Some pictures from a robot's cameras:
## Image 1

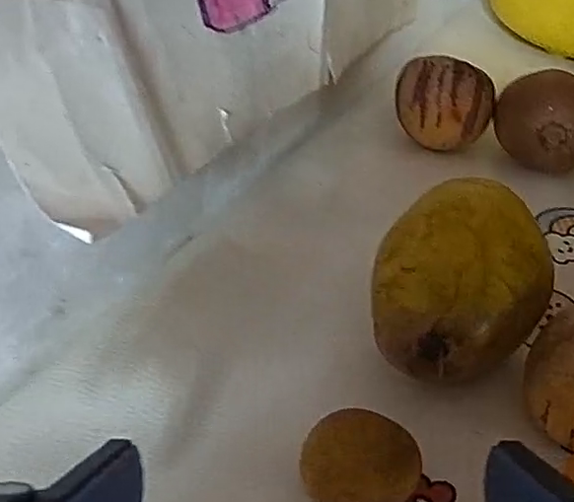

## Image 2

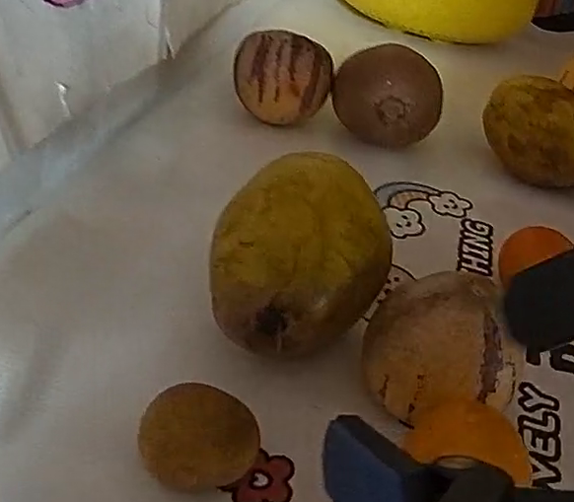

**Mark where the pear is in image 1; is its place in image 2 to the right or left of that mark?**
left

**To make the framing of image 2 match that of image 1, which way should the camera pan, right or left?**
left

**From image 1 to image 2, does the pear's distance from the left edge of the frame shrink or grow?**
shrink

